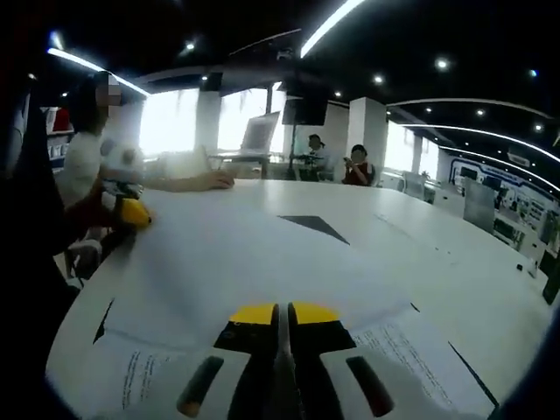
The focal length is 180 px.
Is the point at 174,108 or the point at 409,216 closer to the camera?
the point at 409,216

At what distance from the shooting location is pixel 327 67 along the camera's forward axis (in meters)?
2.670

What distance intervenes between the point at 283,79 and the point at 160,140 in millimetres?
4367

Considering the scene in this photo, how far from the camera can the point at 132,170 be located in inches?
8.16

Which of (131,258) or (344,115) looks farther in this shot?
(344,115)

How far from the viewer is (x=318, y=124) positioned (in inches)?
71.21

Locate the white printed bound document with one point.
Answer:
[262,262]

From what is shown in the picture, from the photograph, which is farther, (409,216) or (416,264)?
(409,216)

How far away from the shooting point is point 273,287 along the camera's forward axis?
0.174 metres

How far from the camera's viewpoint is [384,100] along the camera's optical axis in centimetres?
338.6

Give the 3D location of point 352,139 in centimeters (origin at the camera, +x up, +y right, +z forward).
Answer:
(194.9, 174.8, 414.1)

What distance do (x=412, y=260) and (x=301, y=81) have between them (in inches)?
177.48

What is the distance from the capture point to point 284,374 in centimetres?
8.8

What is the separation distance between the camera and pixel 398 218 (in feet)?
1.504

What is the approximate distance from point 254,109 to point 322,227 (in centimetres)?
458.0

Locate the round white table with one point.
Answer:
(455,262)

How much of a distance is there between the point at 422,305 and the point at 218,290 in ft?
0.742

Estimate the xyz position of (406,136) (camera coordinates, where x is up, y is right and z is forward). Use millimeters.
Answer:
(2502, 3876, 4426)

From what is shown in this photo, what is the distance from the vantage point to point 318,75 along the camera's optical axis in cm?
304.6
